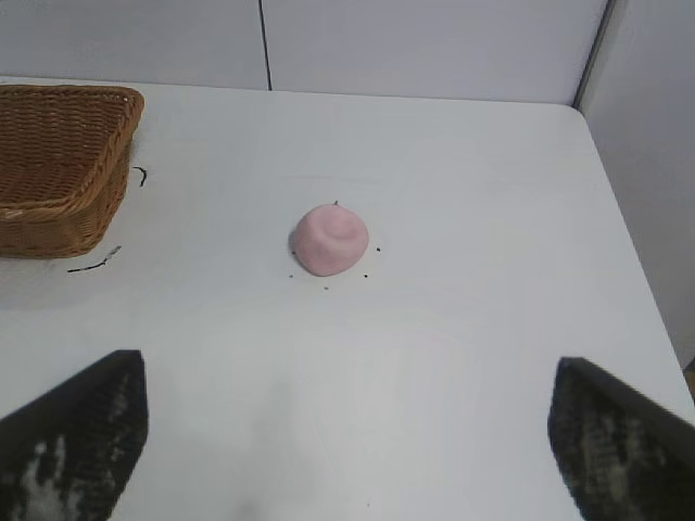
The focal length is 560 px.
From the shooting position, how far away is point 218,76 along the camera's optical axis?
0.71 meters

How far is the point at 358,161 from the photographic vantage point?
2.023 ft

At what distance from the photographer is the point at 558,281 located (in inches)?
19.52

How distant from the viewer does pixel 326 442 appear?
38.1cm

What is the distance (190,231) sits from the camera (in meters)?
0.53

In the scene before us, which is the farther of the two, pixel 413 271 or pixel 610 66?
pixel 610 66

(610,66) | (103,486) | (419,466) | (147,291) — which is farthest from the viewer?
(610,66)

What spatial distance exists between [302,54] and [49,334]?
1.409ft

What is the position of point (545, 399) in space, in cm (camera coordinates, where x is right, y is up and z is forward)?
(14.2, -11.1, 41.1)

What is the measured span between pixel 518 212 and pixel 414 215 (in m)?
0.11

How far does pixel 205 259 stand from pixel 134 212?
103 mm

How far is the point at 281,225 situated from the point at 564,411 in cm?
43.9

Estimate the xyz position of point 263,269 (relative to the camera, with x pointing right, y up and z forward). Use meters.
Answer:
(-0.078, -0.019, 0.494)

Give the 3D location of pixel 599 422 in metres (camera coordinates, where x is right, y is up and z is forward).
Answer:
(0.045, -0.032, 0.103)

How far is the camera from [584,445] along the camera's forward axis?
0.354 feet

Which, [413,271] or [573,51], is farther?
[573,51]

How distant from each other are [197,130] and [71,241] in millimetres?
223

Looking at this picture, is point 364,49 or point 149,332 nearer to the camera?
point 149,332

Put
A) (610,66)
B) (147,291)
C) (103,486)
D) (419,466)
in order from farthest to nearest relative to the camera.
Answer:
(610,66), (147,291), (419,466), (103,486)

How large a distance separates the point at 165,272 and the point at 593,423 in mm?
436

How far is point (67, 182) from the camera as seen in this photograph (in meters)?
0.57

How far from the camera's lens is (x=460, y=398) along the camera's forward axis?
40.8cm

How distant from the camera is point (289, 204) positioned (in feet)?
1.84
